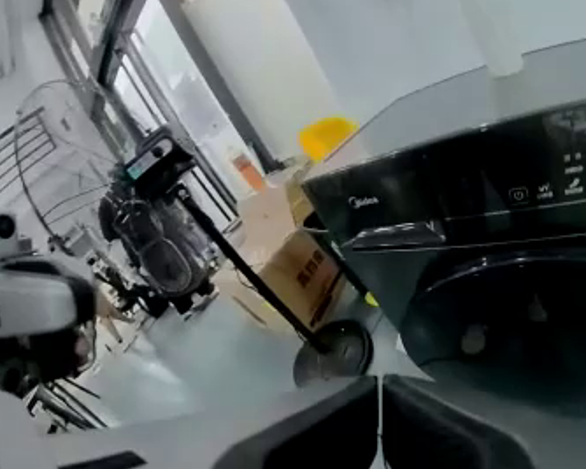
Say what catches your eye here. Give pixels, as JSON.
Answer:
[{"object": "dark round door", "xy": [551, 320]}]

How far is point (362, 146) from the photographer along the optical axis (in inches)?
14.49

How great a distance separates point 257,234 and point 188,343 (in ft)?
4.470

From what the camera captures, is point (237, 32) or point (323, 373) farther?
point (237, 32)

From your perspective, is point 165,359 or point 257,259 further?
point 165,359

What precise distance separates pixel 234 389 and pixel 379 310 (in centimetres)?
96.8

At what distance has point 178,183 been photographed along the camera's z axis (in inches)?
33.13

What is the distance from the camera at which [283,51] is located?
1.358 meters

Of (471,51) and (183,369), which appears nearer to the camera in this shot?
(471,51)

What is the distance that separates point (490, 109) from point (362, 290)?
124.0 centimetres

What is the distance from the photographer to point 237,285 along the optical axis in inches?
55.02

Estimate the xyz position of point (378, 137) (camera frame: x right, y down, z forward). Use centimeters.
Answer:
(11.7, -14.3, 36.1)

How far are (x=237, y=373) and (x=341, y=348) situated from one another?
0.752 m

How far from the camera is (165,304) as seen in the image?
3.521 m

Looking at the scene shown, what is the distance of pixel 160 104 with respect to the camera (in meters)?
2.370

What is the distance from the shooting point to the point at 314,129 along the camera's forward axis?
46.73 inches

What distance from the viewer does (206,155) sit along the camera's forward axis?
8.092 ft

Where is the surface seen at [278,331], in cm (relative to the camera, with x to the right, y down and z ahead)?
(-10.6, 57.2, 156.6)
